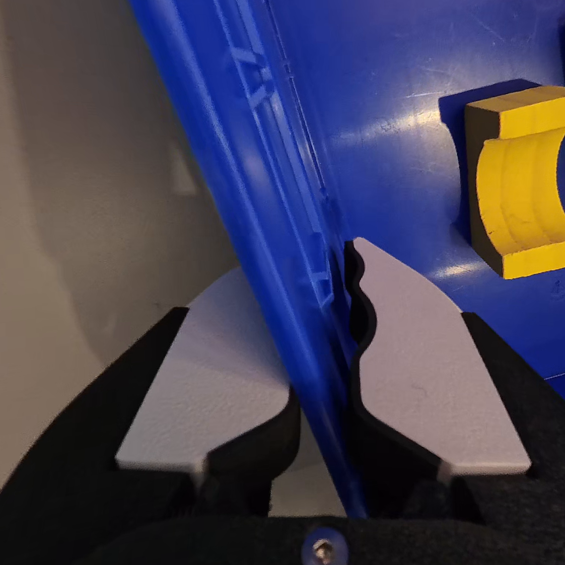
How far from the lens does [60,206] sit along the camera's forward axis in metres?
0.17

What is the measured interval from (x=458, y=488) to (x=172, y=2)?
79mm

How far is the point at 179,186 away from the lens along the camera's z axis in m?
0.16

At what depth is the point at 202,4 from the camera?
64mm

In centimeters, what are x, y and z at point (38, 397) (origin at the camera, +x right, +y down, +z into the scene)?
(-11.3, 5.4, 21.0)

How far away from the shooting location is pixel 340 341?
10.4 cm

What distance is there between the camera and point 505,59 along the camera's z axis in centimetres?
13.4

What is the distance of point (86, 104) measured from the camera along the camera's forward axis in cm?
14.9

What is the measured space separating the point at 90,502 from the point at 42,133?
13.7 centimetres

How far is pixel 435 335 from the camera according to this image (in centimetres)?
8.6

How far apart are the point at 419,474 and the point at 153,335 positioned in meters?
0.06

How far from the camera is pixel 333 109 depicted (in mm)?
144

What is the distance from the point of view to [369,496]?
9.5 cm

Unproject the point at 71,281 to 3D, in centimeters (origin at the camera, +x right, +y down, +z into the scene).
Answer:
(-8.6, -0.1, 18.1)

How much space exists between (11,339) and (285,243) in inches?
6.59

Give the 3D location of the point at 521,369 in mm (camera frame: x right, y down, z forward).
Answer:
(48, 17, 76)
